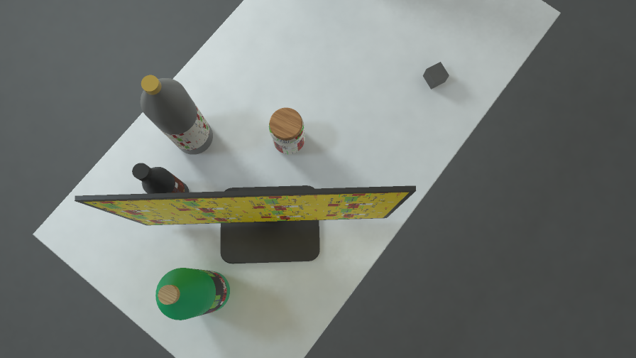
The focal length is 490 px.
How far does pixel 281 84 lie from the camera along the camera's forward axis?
3.836 feet

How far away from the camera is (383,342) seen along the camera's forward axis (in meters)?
1.729

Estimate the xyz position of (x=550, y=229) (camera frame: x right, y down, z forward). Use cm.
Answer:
(86.4, 18.6, 181.5)

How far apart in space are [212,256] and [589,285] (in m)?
1.417

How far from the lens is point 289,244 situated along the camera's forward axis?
3.544ft

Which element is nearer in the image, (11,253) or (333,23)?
(333,23)

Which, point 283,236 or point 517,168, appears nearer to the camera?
point 283,236

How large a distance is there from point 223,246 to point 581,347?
138.6 centimetres

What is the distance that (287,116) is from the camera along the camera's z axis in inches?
40.34

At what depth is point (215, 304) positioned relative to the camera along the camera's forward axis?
0.943 metres

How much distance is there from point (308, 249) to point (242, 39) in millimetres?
535

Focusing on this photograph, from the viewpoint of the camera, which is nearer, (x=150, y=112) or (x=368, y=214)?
(x=150, y=112)

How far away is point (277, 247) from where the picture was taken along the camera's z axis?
107.9 centimetres

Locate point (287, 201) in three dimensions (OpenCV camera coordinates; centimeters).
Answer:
(-4.8, 3.5, 77.5)

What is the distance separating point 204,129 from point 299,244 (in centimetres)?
32.5

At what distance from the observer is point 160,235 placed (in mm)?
1093

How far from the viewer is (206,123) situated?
3.522 feet
